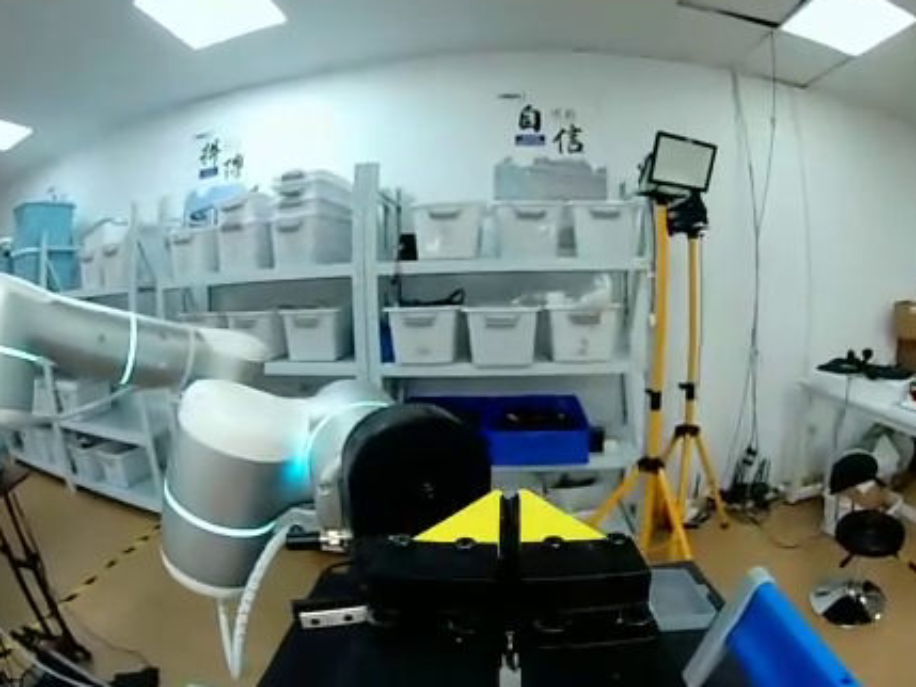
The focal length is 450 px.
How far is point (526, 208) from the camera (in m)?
1.776
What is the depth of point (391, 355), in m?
1.896
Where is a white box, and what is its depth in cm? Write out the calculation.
Location: (500, 329)
Edges: (470, 336), (534, 336)
Span in pixels = 534 - 470 = 64 px
Real span ≈ 24.6 cm
Distance from the camera = focal length * real span / span in pixels = 450 * 24.6 / 64 = 173.0 cm
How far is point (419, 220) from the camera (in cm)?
173.7
